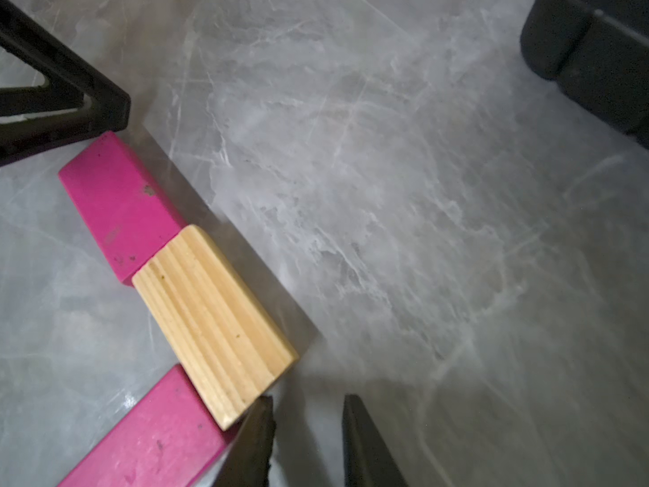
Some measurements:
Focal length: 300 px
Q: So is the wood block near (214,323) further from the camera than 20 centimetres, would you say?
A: No.
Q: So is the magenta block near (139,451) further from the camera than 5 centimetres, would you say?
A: Yes.
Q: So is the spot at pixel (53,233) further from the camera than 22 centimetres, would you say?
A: No.
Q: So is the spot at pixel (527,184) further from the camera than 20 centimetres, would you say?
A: No.
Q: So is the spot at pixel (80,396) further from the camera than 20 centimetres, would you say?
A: No.
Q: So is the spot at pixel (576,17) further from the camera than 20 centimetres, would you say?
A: No.
